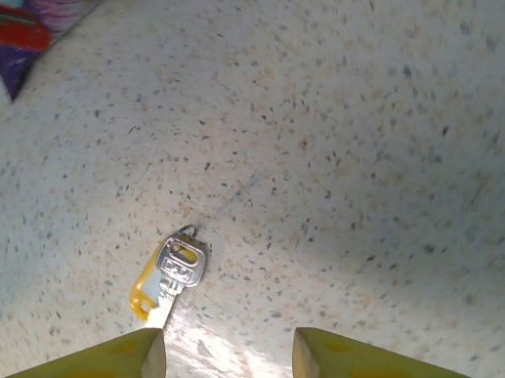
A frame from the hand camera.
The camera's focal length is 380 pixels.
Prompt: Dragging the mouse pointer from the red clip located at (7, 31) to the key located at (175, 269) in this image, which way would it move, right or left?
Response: Right

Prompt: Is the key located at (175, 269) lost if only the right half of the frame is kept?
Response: Yes

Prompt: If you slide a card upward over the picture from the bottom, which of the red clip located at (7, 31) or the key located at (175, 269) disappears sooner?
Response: The key

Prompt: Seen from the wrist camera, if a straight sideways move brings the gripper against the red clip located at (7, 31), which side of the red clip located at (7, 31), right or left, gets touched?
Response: Right

